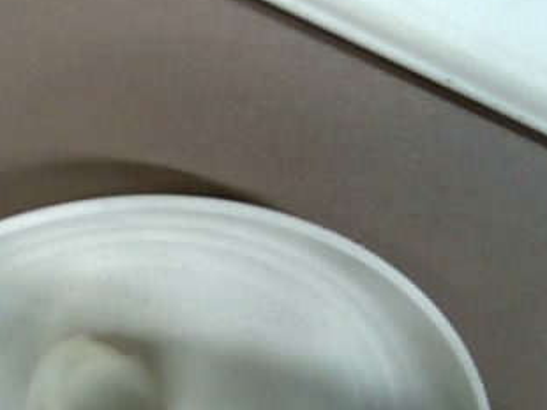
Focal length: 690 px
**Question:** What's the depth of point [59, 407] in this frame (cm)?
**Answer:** 15.4 centimeters

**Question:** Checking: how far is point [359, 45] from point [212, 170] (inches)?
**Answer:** 1.8 inches

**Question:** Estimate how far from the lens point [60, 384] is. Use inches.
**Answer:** 6.2 inches

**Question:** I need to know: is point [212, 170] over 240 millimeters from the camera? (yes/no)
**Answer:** no

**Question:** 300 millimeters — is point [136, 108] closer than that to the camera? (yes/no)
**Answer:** yes

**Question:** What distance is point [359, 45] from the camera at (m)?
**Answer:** 0.169 meters

